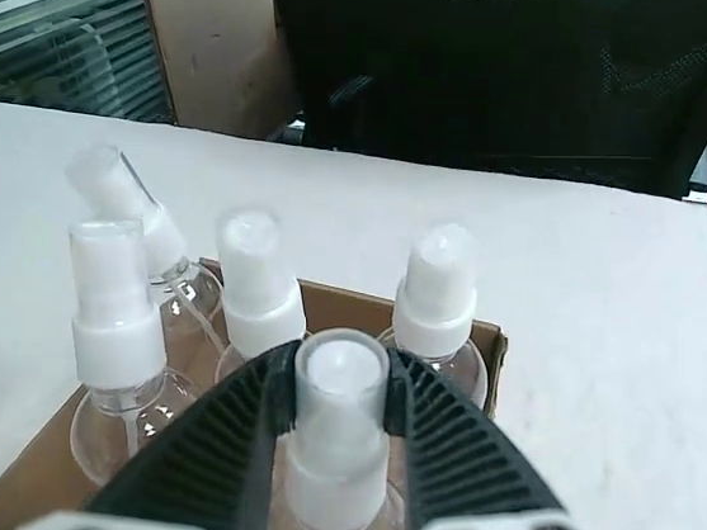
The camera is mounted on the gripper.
From the camera, the spot at (111, 179) is more distant than the spot at (163, 502) by 3.4 inches.
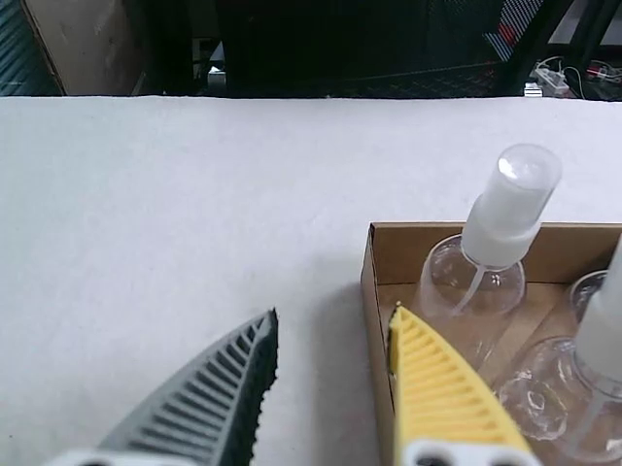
From the camera, the spot at (346, 47) is more distant than the spot at (27, 414) by 15.1 inches.
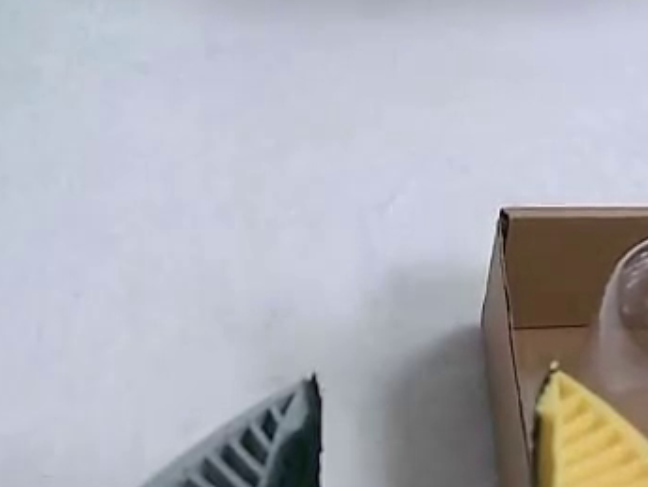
From the camera, the spot at (372, 68) is more distant than the spot at (231, 375) by 4.4 inches.
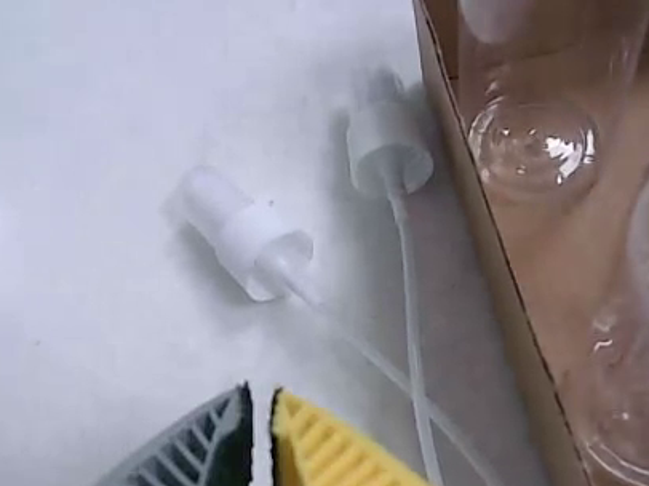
From the camera, the spot at (395, 298) is more distant than the box at pixel (499, 262) by 1.6 inches.
